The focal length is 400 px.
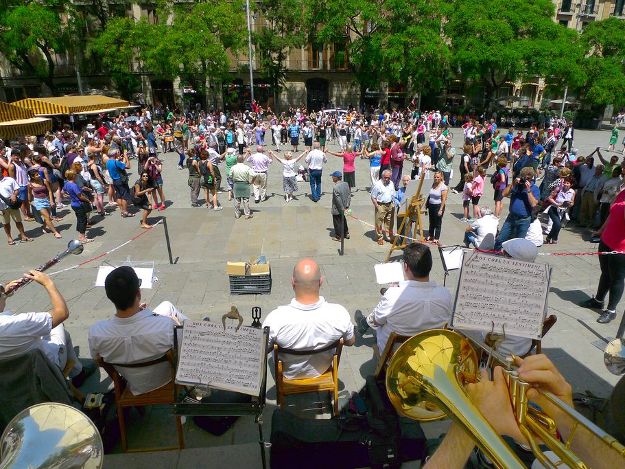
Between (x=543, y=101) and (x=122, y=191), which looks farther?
(x=543, y=101)

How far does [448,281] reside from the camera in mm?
6495

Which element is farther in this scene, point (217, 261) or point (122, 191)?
point (122, 191)

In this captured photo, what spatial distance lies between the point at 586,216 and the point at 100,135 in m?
21.0

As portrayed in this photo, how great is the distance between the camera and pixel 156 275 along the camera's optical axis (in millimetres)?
6943

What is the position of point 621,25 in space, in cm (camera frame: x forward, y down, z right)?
(3241, -1741, 2584)

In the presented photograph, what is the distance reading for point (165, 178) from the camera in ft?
50.0

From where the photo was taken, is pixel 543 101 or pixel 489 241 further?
pixel 543 101

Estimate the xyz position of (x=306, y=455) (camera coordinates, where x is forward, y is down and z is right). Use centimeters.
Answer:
(271, 151, -4)

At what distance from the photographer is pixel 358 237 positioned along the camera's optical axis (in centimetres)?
916

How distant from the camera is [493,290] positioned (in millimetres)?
2518

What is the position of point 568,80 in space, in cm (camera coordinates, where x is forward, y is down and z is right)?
(3056, -1205, 2008)

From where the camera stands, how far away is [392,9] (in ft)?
103

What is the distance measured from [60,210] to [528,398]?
42.5 feet

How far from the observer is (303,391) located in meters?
3.46

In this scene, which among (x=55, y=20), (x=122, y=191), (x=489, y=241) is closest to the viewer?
(x=489, y=241)

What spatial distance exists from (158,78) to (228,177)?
110ft

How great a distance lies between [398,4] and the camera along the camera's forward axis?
30.9m

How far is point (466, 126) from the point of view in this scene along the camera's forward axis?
22436 millimetres

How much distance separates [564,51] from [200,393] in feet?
121

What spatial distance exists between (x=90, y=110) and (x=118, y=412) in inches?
839

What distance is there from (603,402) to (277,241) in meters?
6.64

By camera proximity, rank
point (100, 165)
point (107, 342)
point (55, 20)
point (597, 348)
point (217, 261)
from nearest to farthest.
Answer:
point (107, 342) → point (597, 348) → point (217, 261) → point (100, 165) → point (55, 20)
